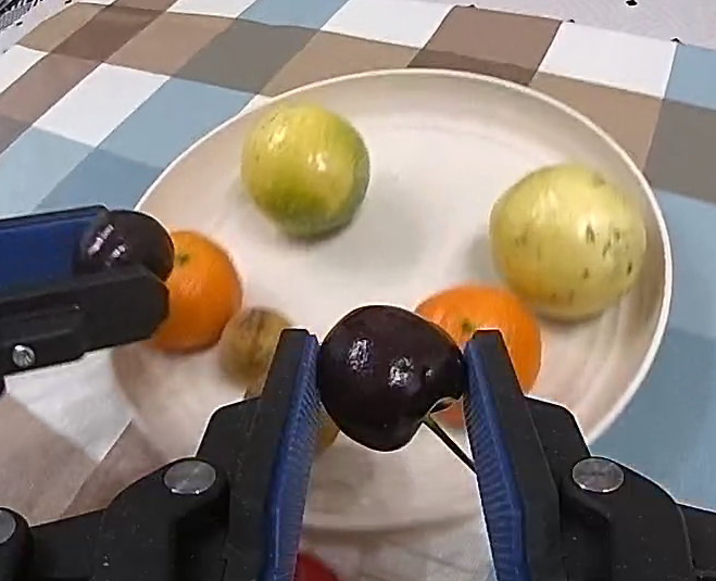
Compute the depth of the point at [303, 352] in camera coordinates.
11.5 cm
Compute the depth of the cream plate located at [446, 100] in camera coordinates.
27.7 cm
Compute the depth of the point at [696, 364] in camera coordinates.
20.2 cm
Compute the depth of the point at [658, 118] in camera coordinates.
27.4 cm
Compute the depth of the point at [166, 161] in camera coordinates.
31.3 cm
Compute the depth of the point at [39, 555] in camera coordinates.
7.5 cm
